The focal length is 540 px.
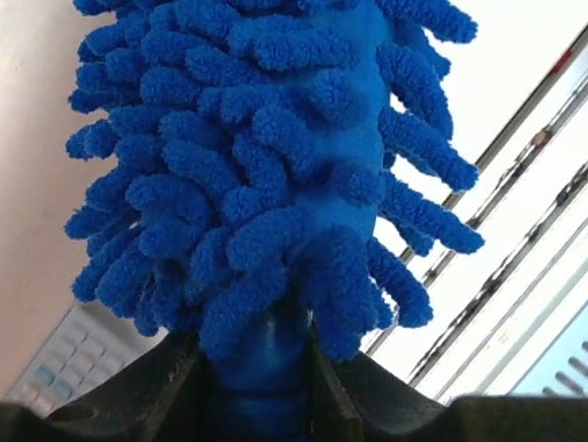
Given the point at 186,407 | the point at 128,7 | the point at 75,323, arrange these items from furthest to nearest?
the point at 75,323 → the point at 128,7 → the point at 186,407

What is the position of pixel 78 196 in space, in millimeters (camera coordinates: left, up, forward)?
(126, 14, 304)

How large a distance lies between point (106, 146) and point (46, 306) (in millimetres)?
226

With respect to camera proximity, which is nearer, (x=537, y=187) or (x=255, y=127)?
(x=255, y=127)

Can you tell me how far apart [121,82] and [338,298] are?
0.066m

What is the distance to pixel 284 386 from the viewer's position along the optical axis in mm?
106

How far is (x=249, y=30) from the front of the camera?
0.335 feet

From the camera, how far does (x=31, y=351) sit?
0.304 metres

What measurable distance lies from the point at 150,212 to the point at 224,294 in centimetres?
2.3

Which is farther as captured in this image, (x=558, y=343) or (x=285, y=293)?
(x=558, y=343)

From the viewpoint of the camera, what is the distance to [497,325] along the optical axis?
0.299 m

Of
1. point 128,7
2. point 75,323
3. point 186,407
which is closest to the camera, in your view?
point 186,407

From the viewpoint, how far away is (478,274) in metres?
0.299

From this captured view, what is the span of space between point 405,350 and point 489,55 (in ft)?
0.550

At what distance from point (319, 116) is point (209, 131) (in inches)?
0.86

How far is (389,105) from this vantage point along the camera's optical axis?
0.370 feet

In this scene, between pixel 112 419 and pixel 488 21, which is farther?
pixel 488 21

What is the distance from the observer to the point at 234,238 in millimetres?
98

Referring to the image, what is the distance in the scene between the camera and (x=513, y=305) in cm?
29.8

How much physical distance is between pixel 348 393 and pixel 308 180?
0.040 meters

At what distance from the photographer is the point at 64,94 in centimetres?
30.5

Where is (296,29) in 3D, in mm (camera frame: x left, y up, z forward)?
(0, 36, 103)

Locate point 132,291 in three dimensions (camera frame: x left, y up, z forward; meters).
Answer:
(0.035, -0.015, 0.114)
